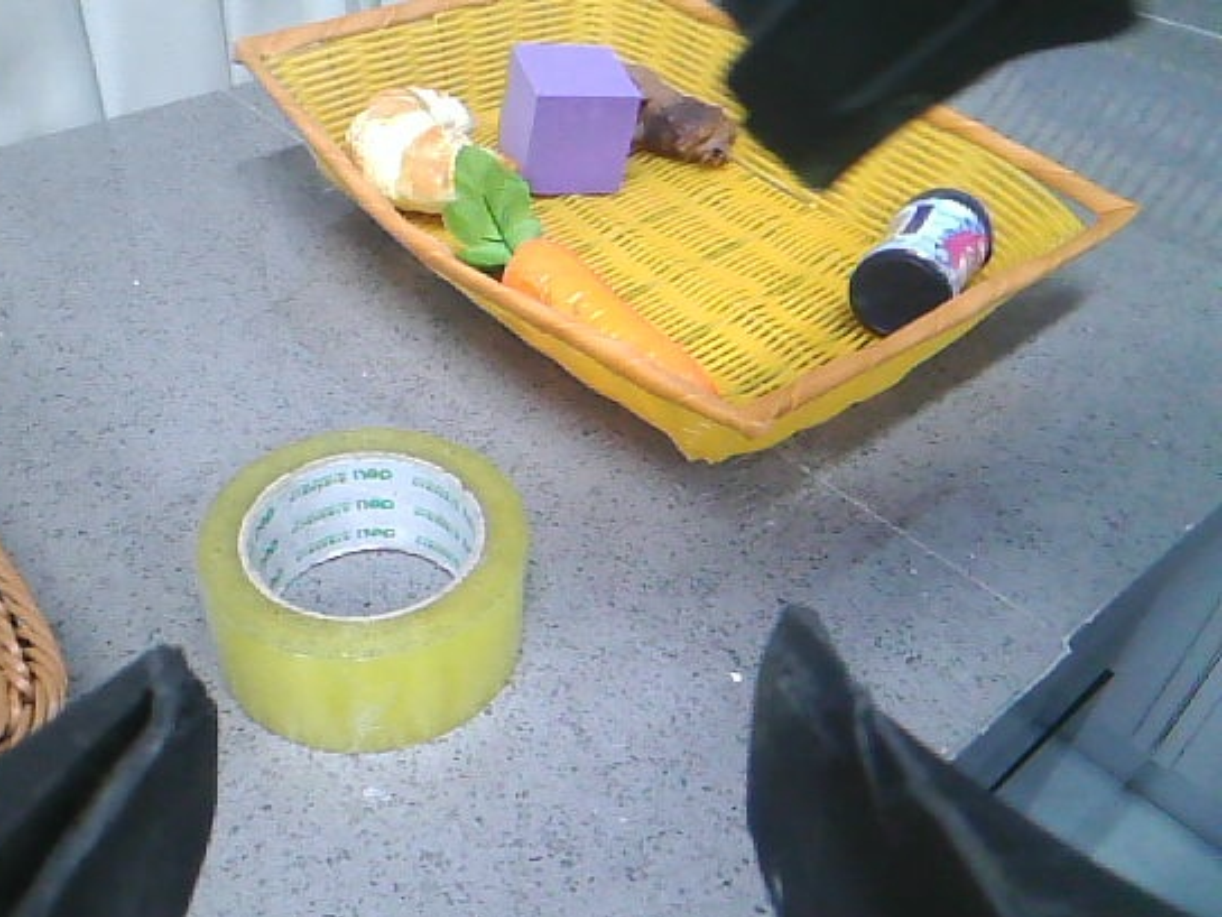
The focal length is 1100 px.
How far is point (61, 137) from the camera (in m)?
0.70
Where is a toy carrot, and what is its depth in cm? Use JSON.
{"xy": [492, 218], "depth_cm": 53.8}
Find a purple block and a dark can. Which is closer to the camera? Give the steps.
Purple block: pixel (572, 99), depth ≈ 58.6 cm
Dark can: pixel (936, 247), depth ≈ 50.5 cm
Depths: 50.5 < 58.6
Closer to the camera: dark can
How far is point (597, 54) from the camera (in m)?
0.62
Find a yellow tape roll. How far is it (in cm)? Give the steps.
Location: (382, 682)
Opposite edges: (202, 589), (521, 589)
Apparent size = 521 - 202 = 319 px
Actual size ≈ 10.1 cm
Depth = focal length * actual size / apparent size = 1100 * 10.1 / 319 = 34.8 cm
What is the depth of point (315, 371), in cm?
51.7
